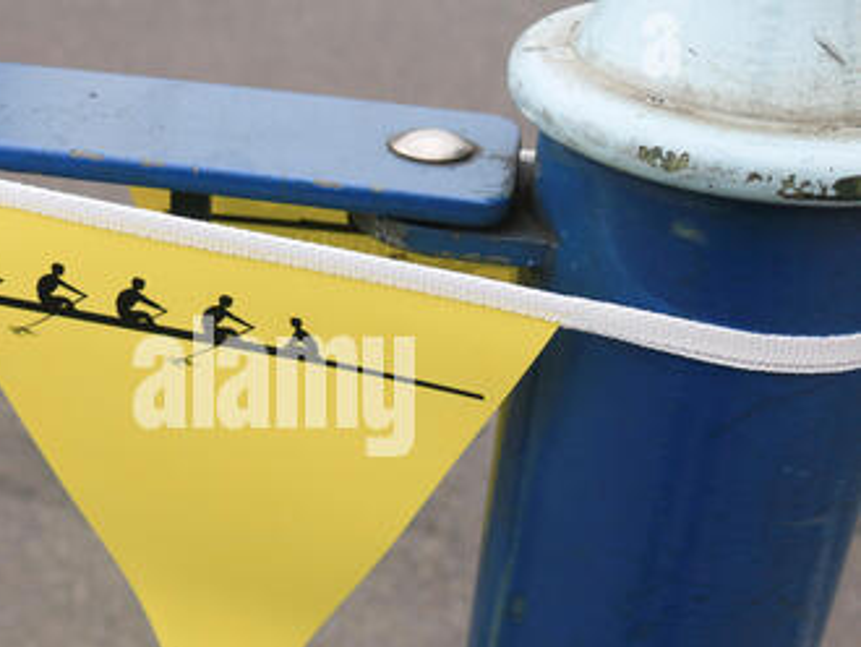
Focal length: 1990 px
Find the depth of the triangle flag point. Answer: About 24.3 inches.
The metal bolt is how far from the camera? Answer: About 24.1 inches.
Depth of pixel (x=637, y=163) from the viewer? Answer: About 21.9 inches.
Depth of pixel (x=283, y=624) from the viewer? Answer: About 25.8 inches.
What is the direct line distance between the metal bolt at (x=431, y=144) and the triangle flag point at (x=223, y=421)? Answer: About 4.2 inches.
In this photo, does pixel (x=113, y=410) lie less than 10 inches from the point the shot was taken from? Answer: No.
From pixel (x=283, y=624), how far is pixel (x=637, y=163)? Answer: About 7.8 inches.
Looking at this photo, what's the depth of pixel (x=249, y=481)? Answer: About 24.7 inches.
